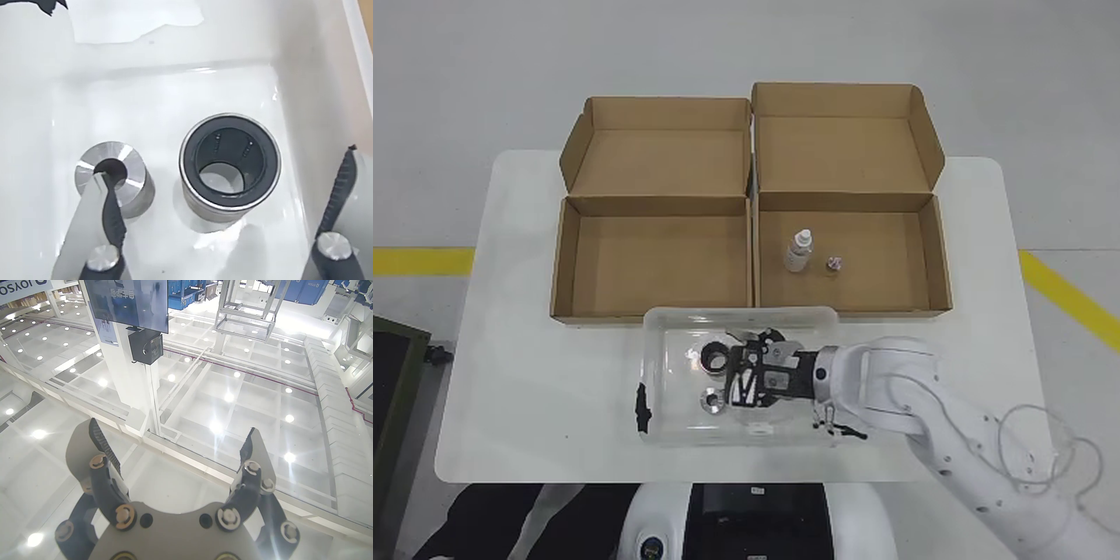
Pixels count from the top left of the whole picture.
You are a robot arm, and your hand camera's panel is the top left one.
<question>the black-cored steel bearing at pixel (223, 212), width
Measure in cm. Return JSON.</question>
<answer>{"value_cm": 5.3}</answer>
